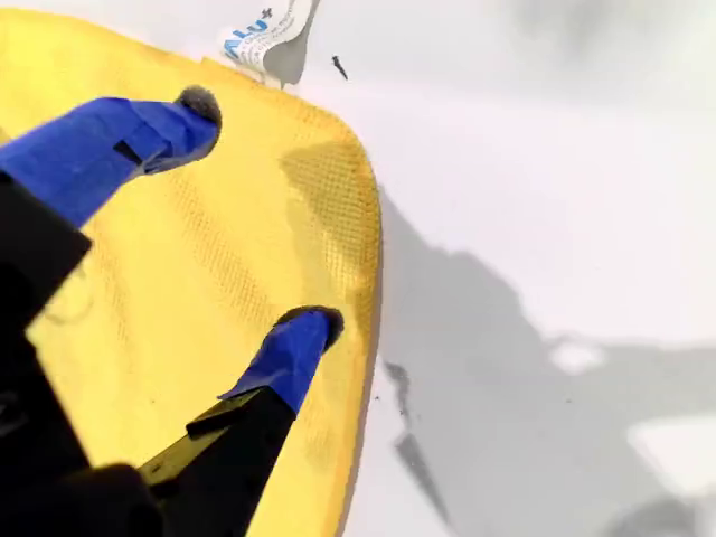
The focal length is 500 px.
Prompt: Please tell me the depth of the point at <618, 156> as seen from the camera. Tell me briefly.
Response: 13.1 centimetres.

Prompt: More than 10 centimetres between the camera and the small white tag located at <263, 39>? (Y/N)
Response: Y

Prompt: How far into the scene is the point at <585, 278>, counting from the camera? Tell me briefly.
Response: That's 14.0 centimetres.

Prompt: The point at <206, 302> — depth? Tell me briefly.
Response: Looks like 21.2 centimetres.

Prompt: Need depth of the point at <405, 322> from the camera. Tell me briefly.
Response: About 17.7 centimetres.

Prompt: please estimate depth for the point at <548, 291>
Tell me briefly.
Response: Roughly 14.8 centimetres from the viewpoint.

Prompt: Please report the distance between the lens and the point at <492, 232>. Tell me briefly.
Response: That's 15.2 centimetres.

